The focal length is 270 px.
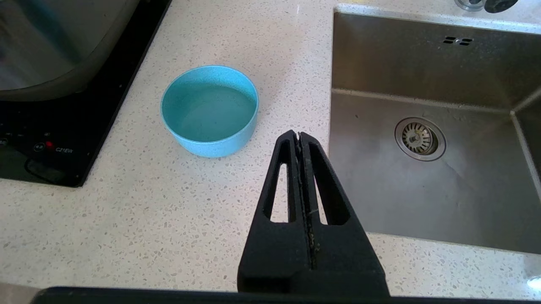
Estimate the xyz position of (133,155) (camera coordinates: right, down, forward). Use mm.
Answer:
(-184, 3, 361)

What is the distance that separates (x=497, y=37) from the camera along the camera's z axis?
422 millimetres

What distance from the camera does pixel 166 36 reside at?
454mm

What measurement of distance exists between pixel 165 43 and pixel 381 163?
0.458 m

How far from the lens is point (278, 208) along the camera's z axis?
0.318 m

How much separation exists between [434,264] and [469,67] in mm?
362

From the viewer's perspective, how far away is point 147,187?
34.3cm

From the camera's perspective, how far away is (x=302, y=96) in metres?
0.406

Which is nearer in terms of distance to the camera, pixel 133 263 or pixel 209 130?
pixel 133 263

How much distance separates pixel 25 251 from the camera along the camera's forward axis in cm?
30.7

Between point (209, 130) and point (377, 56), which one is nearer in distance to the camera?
point (209, 130)

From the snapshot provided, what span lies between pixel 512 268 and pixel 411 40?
34.7 centimetres

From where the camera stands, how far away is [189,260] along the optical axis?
305 millimetres

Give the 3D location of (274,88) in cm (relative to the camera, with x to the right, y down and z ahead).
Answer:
(0.4, -9.7, 41.1)

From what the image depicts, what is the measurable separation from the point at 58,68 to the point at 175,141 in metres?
0.181

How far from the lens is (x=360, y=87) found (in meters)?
0.567

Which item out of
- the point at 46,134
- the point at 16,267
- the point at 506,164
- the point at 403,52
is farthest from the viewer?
the point at 506,164

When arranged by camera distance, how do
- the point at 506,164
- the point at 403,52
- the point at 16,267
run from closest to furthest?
the point at 16,267, the point at 403,52, the point at 506,164

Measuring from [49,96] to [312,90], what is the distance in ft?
1.244

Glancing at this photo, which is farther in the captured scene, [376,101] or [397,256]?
[376,101]

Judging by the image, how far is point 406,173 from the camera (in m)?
0.536

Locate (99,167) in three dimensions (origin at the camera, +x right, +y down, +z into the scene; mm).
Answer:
(-224, 19, 352)

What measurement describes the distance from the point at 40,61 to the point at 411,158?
0.623 metres
